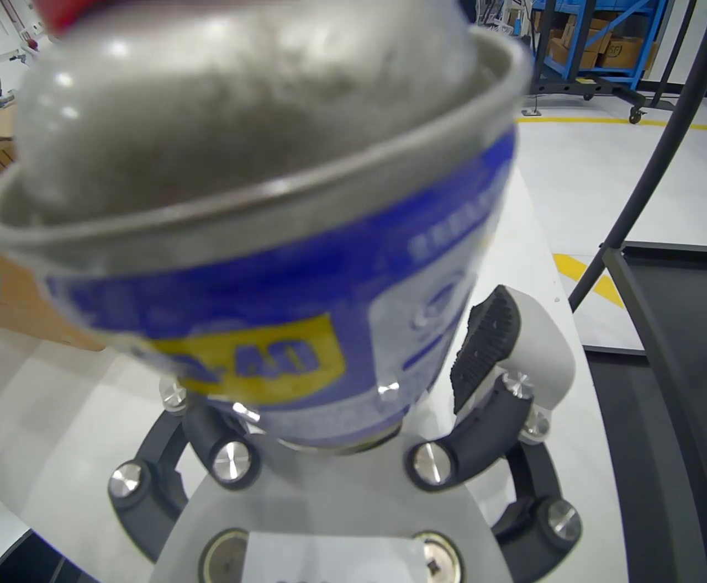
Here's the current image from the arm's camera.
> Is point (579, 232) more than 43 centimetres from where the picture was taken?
yes
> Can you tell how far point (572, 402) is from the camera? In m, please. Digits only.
0.135
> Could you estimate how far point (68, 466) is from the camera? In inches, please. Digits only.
5.9
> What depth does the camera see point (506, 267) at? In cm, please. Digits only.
19.7
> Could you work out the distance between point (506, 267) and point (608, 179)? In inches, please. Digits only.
65.7
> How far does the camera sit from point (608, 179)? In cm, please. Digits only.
123.0
